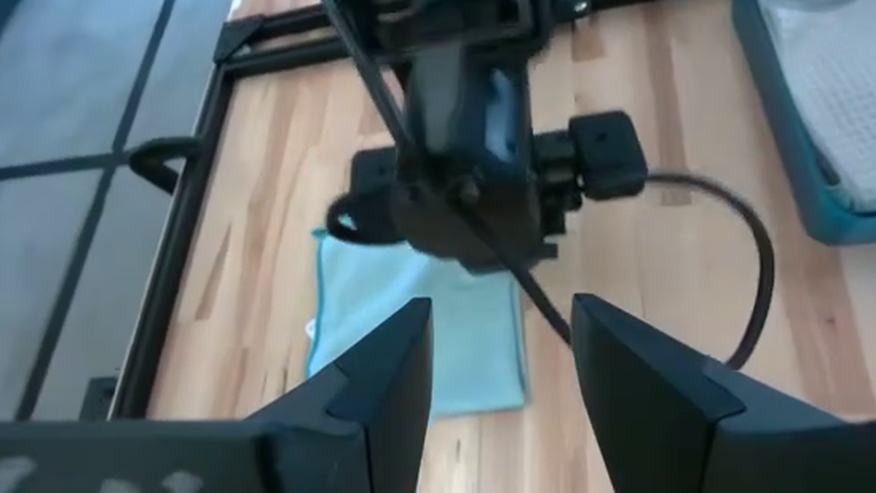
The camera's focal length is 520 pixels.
**Please indicate whether the light blue towel at column 374, row 278 is to the left or right of the robot's gripper in the image.**
left

**the move from the cloth at column 864, row 31 to the light blue towel at column 374, row 278 in camera left/right, up/down, forward/back? Measure in cm.**
36.8 left / 18.8 down / 9.2 forward

